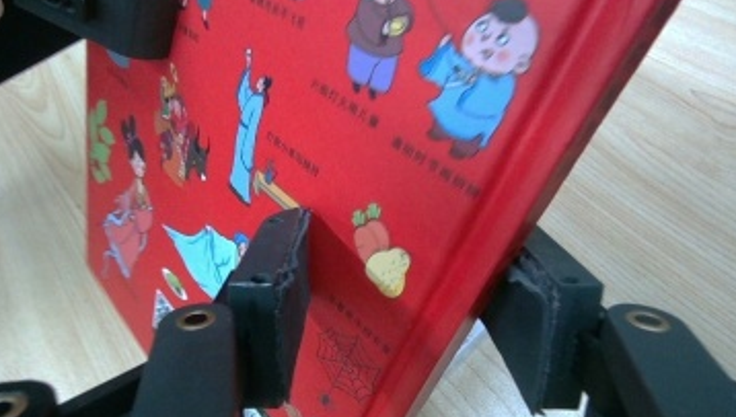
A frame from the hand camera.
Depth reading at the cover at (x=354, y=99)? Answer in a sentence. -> The range from the camera to the cover at (x=354, y=99) is 8.2 cm.
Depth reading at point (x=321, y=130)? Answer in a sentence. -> The range from the camera to point (x=321, y=130) is 8.8 cm.
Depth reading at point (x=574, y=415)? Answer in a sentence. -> The range from the camera to point (x=574, y=415) is 16.6 cm.
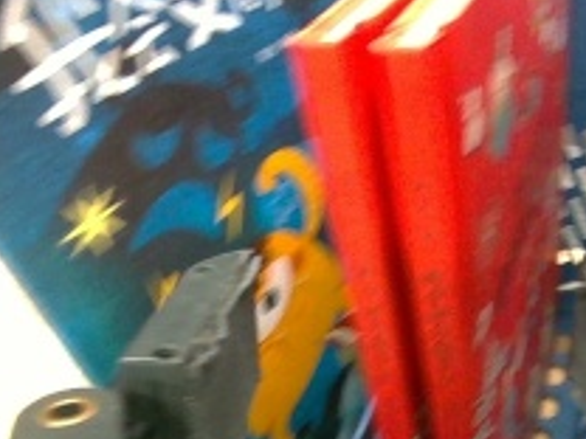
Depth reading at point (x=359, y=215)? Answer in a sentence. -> The range from the camera to point (x=359, y=215) is 12.6 cm.
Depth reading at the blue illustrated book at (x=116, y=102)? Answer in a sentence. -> The range from the camera to the blue illustrated book at (x=116, y=102) is 17.2 cm.
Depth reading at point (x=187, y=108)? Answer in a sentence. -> The range from the camera to point (x=187, y=108) is 19.2 cm.
